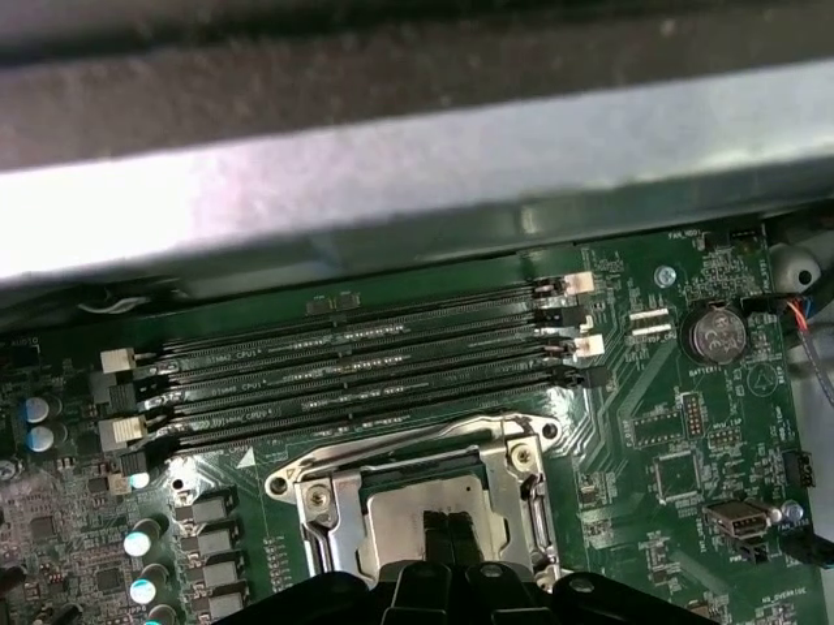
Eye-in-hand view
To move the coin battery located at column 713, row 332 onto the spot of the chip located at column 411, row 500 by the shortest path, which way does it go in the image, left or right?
left
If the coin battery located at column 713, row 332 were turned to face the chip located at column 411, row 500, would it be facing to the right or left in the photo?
left
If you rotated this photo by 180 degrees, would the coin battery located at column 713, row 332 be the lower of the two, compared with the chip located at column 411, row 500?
yes
